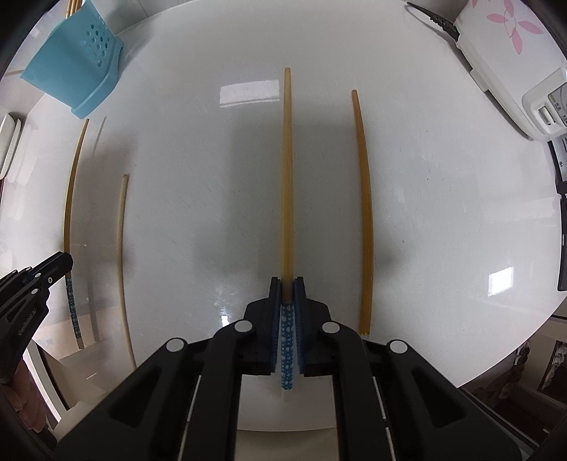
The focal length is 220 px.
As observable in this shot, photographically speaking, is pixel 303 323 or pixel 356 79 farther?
pixel 356 79

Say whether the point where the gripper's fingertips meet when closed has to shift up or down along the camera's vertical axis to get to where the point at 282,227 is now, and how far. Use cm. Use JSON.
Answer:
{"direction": "up", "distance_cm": 3.9}

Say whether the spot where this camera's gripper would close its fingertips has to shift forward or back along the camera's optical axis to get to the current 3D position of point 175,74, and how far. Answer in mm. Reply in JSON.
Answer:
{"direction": "forward", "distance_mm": 20}

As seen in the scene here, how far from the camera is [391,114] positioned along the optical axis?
14.5 cm

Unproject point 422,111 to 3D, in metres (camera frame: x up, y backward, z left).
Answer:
(0.107, -0.145, -0.119)

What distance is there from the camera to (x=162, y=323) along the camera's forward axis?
13.5cm

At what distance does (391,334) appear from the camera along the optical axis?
0.440 feet

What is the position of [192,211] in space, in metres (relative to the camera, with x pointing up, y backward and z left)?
(0.014, -0.140, 0.067)

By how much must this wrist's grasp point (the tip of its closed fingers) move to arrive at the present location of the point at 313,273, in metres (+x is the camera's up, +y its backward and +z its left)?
(0.010, -0.008, -0.015)

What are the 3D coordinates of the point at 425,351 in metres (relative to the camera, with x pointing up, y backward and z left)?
(-0.097, -0.132, -0.111)

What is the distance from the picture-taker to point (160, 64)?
15.1cm

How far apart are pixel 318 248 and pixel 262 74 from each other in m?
0.148

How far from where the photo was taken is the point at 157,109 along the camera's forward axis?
0.481 feet

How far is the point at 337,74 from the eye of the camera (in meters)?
0.147

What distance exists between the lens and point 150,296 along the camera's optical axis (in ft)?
0.448

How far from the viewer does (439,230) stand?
0.455ft

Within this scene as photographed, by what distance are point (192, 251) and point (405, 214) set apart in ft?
0.497

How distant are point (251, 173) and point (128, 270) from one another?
0.407 ft

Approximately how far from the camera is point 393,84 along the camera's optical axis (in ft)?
0.483

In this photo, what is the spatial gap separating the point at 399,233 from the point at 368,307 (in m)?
0.056

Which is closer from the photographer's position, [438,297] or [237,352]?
[237,352]

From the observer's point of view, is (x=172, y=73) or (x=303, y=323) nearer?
(x=303, y=323)

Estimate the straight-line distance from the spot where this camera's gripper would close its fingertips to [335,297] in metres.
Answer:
0.031

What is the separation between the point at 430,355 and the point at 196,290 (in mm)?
193

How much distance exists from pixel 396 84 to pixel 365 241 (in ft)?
0.488
